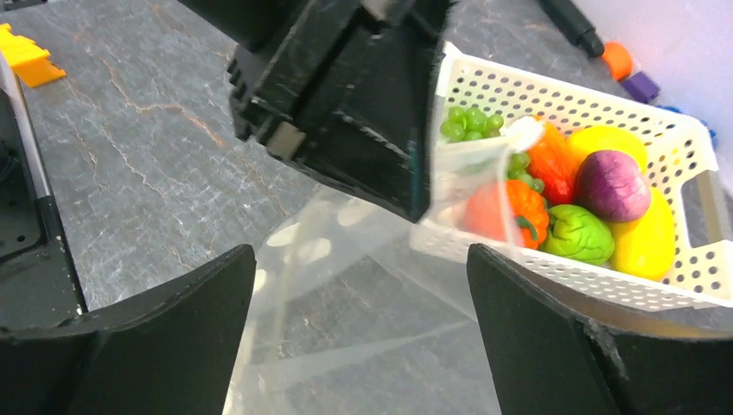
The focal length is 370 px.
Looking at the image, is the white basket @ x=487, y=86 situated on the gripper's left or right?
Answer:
Easy: right.
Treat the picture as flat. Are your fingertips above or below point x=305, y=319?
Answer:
The fingertips appear above point x=305, y=319 in the picture.
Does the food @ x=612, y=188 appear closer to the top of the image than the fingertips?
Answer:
Yes.
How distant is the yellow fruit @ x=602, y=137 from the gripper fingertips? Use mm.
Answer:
Around 380 mm to the yellow fruit @ x=602, y=137.
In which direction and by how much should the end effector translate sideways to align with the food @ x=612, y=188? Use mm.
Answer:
Approximately 226 mm to the right.
